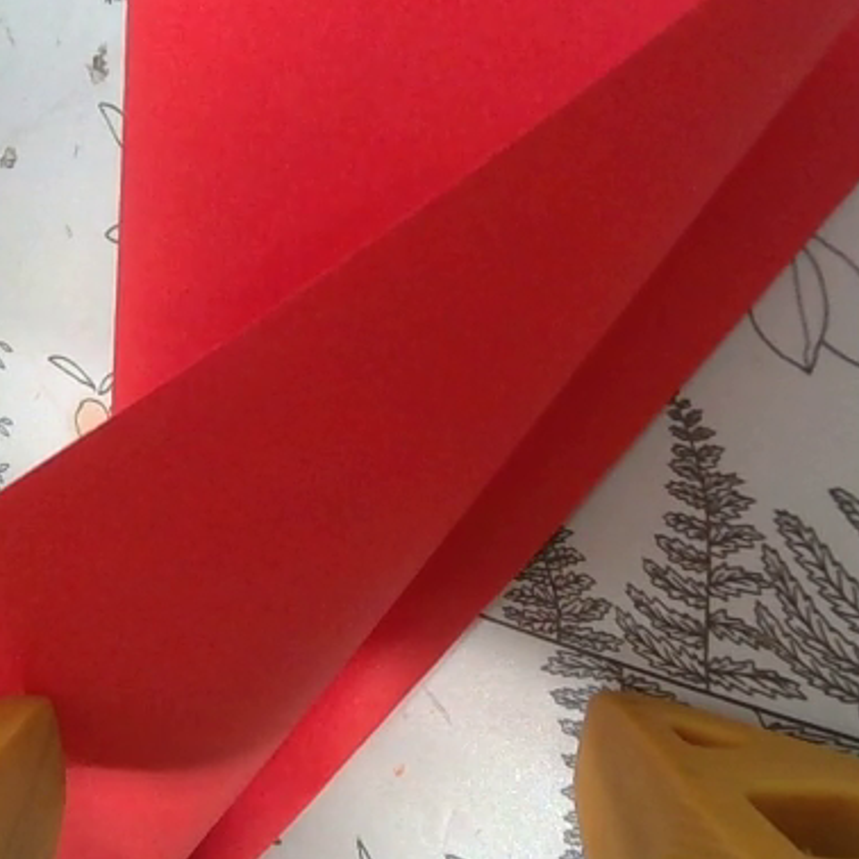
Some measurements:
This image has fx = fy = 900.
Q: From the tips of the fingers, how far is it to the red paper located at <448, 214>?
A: 5.5cm
